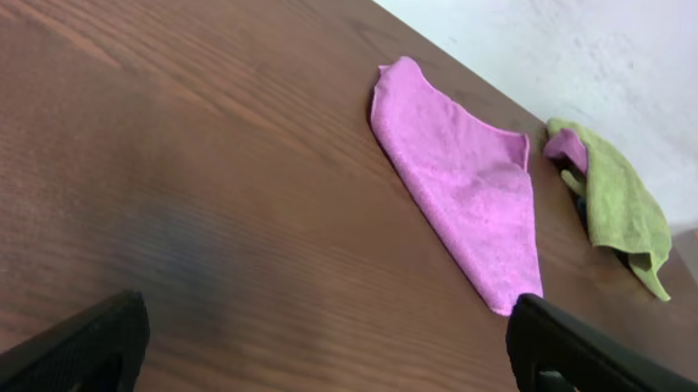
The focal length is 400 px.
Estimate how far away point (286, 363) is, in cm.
22.4
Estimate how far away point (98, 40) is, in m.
0.262
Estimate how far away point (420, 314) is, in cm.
30.7
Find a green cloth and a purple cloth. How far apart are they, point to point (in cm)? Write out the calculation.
Green cloth: at (629, 227), depth: about 58.9 cm
Purple cloth: at (566, 145), depth: about 63.2 cm
Offset in the image plane: about 14.3 cm
Depth offset = 63.2 - 58.9 = 4.3 cm
Total distance = sqrt(offset in the image plane^2 + depth offset^2) = sqrt(14.3^2 + 4.3^2) = 14.9 cm
